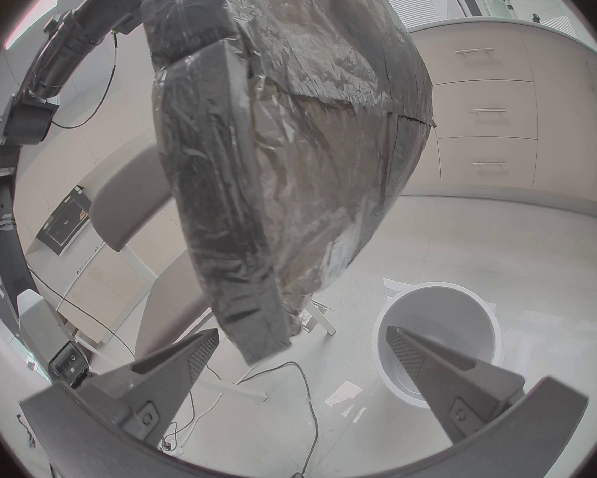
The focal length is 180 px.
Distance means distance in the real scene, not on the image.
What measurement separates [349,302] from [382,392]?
12.88 inches

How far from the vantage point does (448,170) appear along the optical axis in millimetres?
626

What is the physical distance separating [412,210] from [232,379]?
44.84 inches

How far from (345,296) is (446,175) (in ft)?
2.391

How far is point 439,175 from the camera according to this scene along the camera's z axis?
672 mm

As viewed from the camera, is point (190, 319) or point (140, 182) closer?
point (190, 319)

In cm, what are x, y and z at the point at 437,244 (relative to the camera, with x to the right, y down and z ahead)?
(56.9, 2.3, 61.2)

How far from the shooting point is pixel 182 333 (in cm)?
26.4

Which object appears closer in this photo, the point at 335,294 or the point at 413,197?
the point at 335,294

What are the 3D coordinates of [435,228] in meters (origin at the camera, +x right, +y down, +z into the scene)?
(0.613, -0.049, 0.669)

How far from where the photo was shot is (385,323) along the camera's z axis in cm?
30.9

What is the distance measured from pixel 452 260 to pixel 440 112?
586 millimetres

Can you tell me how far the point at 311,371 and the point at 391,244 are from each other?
23.75 inches

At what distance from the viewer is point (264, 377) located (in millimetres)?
526

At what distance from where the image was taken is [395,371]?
1.137 ft

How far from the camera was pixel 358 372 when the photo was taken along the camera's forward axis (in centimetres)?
42.5

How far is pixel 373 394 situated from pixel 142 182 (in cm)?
92.6

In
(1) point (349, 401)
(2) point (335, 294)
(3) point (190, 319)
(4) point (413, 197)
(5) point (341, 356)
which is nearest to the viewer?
(3) point (190, 319)

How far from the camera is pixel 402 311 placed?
12.76 inches

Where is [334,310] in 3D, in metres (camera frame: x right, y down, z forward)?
(0.134, 0.269, 0.631)

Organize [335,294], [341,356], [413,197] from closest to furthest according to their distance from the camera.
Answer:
1. [341,356]
2. [335,294]
3. [413,197]

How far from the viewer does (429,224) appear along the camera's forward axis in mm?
702

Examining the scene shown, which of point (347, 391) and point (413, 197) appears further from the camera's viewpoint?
point (413, 197)
